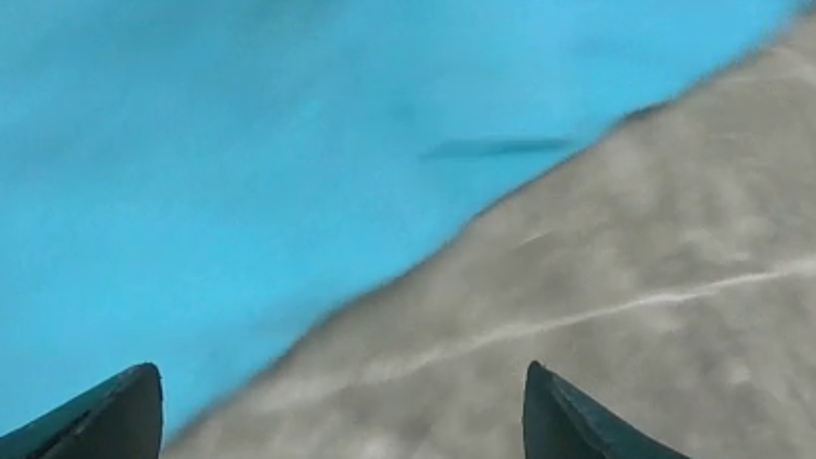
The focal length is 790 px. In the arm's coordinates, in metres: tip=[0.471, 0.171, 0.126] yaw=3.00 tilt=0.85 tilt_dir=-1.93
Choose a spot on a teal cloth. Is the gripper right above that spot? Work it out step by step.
Teal cloth: pixel (91, 93)
Going straight down, the gripper lands at: (273, 328)
Gap right in the picture ≈ -0.055 m
Gap up in the picture ≈ 0.073 m
Picture right, in the arm's axes = (cos(yaw), sin(yaw)) = (cos(3.00), sin(3.00)) = (-0.990, 0.141)
Picture up, in the arm's axes = (-sin(yaw), cos(yaw)) = (-0.141, -0.990)
Move = gap right · picture right + gap up · picture up = -0.055 · (-0.990, 0.141) + 0.073 · (-0.141, -0.990) = (0.044, -0.080) m
Target = tip + move = (0.471, 0.171) + (0.044, -0.080) = (0.515, 0.091) m
Distance to move = √(0.044² + (-0.080)²) = 0.091 m
Lined up (within 0.02 m)? 0.091 ≥ 0.02, so no
